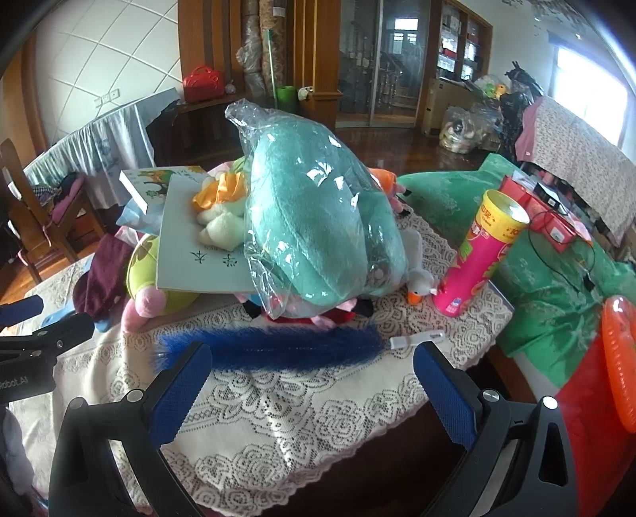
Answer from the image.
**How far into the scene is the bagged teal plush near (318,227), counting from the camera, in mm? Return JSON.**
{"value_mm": 202}

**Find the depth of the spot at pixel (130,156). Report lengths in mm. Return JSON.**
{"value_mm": 880}

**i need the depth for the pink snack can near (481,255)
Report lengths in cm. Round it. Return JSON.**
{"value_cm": 26}

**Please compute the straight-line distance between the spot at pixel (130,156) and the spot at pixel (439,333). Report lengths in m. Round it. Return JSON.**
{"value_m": 1.41}

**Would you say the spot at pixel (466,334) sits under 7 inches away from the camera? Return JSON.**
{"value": false}

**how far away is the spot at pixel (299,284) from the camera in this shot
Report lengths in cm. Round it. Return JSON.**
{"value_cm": 21}

